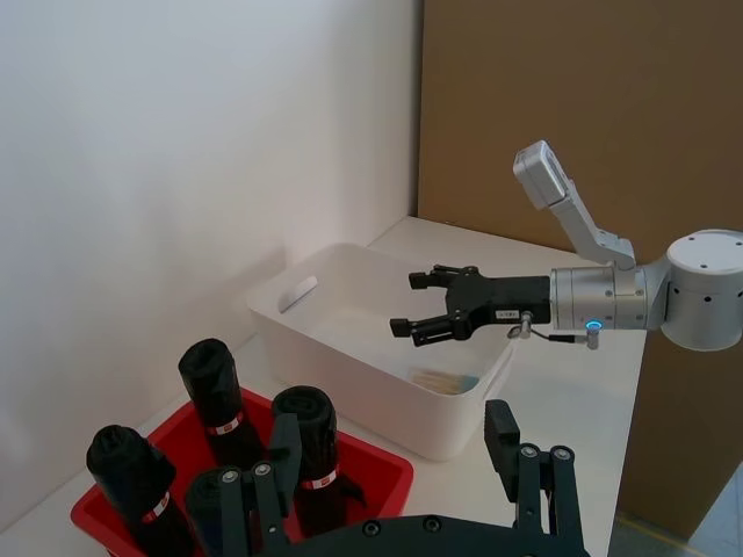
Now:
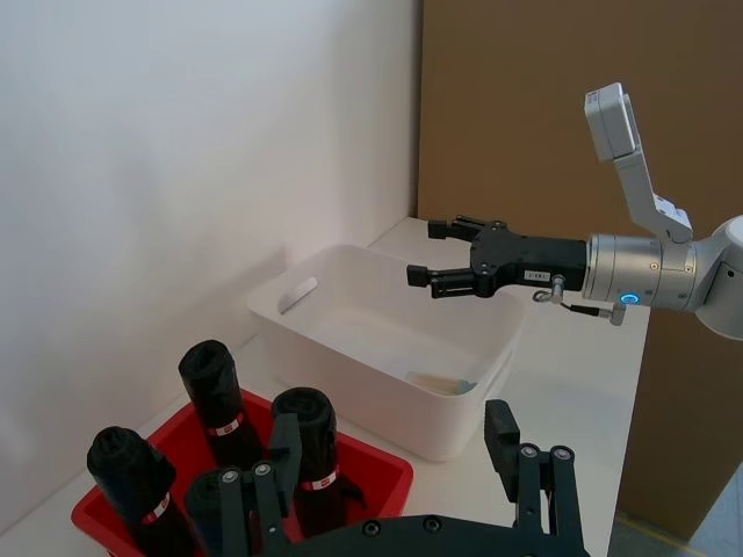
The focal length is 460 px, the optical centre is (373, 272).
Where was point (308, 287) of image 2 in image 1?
[308, 285]
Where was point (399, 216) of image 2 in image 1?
[400, 215]
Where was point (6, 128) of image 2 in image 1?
[5, 125]
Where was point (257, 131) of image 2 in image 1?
[257, 129]
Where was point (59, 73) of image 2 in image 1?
[59, 70]
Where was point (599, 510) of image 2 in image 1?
[600, 509]
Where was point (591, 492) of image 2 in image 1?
[592, 492]
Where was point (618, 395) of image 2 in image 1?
[618, 394]
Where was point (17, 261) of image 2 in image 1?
[17, 259]
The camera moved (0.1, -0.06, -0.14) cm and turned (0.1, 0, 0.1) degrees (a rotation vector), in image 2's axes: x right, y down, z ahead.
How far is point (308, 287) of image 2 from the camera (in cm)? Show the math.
In image 1: (308, 285)
Lens distortion: small
Corrected for the turn = (308, 285) rotated by (-0.1, 0, -0.1) degrees = (308, 286)
Parallax in y = 286 - 287 = -1 px, too small to triangulate
Estimated depth ≈ 64.7 cm
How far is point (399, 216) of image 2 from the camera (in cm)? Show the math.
In image 1: (400, 215)
Lens distortion: small
Corrected for the turn = (400, 215) rotated by (-0.1, 0, -0.1) degrees = (400, 216)
Parallax in x = 400 - 399 = 1 px, too small to triangulate
Estimated depth ≈ 97.4 cm
